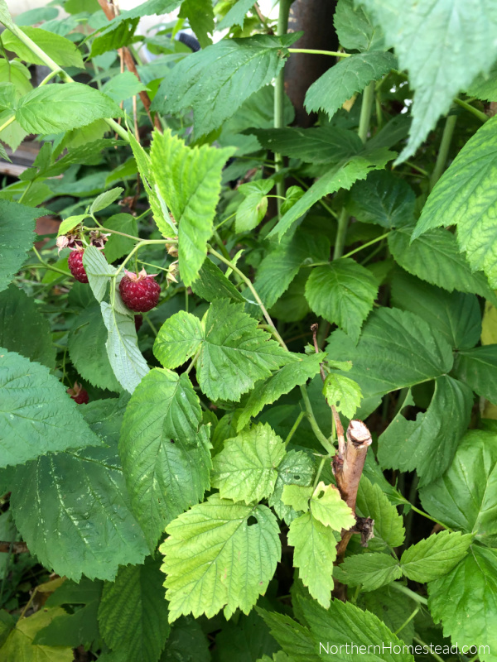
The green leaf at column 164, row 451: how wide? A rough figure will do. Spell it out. Thirty-eight millimetres
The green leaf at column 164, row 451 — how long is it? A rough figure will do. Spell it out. Seventy-six millimetres
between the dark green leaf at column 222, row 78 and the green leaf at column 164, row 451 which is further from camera The dark green leaf
